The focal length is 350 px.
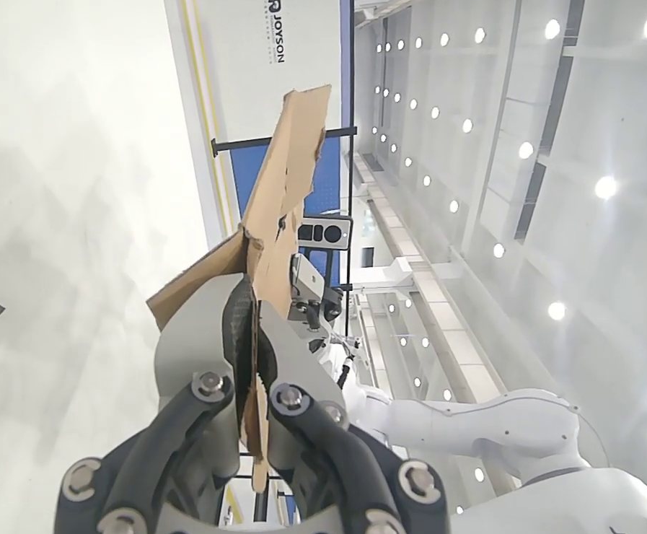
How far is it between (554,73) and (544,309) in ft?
9.971

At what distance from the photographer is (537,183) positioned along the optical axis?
5445 millimetres

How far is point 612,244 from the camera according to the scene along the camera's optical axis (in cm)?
441.3

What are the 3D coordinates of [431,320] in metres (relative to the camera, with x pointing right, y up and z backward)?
(1.929, -0.966, -6.606)

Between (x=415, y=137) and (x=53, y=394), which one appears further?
(x=415, y=137)

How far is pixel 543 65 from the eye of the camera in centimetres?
514.3

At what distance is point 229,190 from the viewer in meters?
3.229

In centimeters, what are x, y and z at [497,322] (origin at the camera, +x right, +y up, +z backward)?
(264.8, -86.0, -576.3)

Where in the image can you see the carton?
(279,206)

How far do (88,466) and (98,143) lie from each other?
31.3 cm

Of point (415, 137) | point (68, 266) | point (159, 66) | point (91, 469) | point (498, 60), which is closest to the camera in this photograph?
point (91, 469)

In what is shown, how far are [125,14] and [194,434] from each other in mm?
452

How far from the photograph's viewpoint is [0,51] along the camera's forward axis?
179 mm

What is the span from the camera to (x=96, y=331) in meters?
0.262

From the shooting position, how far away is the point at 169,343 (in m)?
0.093

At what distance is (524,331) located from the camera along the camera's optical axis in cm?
552.5

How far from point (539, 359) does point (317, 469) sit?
588.2cm

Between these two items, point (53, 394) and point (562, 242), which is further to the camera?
point (562, 242)
